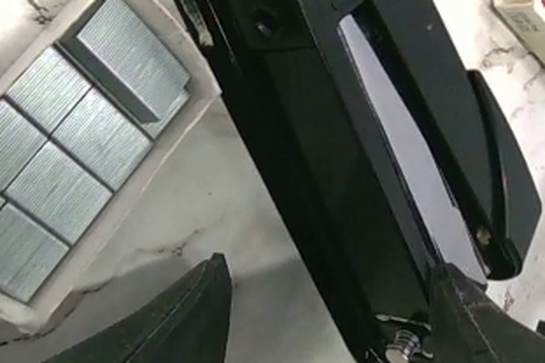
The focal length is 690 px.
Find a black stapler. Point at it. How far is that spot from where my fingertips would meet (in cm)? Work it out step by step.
Where the fingertips would meet: at (327, 281), depth ≈ 14.9 cm
Black stapler: at (384, 149), depth ≈ 15.1 cm
Ahead = object depth - fingertip depth = 15.1 - 14.9 = 0.2 cm
Right of the fingertips ≈ 1.2 cm
Down from the fingertips ≈ -2.8 cm
Distance = √(ahead² + right² + down²) = √(0.2² + 1.2² + (-2.8)²) = 3.1 cm
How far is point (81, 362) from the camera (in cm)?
9.1
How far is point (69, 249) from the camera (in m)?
0.126
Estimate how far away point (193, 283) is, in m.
0.129
